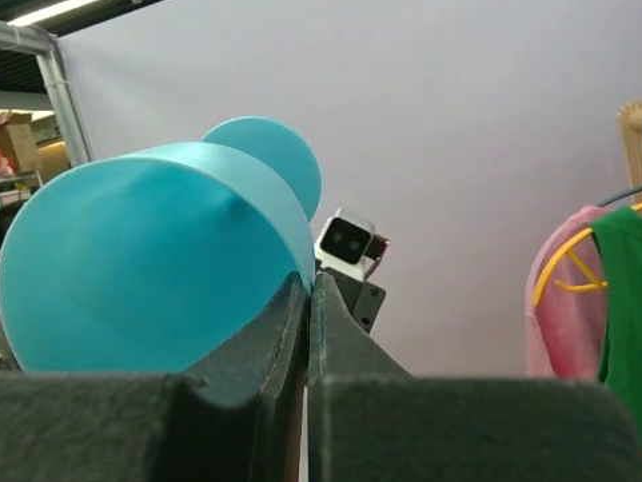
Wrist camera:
What depth does the camera see pixel (43, 60) at? In mm, please.
862 millimeters.

Roughly how far is pixel (347, 301) from pixel (100, 208) in the actual scene? In mm, please.
338 millimeters.

Which one's nearer, pixel (95, 50) or pixel (347, 301)?
Pixel (347, 301).

Q: distance between pixel (131, 136) and pixel (95, 50)? In mm, please.
156 millimeters.

Which is farther from the spot the photo was taken from, pixel (100, 208) or pixel (487, 230)?
Pixel (487, 230).

